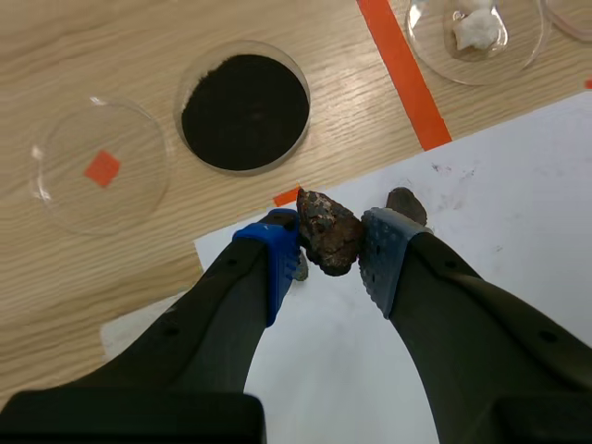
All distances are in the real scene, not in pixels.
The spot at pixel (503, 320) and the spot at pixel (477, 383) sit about 2 cm from each other.
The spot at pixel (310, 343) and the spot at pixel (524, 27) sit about 25 cm from each other.
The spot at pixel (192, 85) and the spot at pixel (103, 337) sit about 17 cm from each other.
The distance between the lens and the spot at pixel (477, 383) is 8 cm.
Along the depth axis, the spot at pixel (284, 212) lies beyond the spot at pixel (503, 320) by 7 cm.
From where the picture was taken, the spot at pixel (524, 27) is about 24 cm away.
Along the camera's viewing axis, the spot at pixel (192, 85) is 25 cm out.
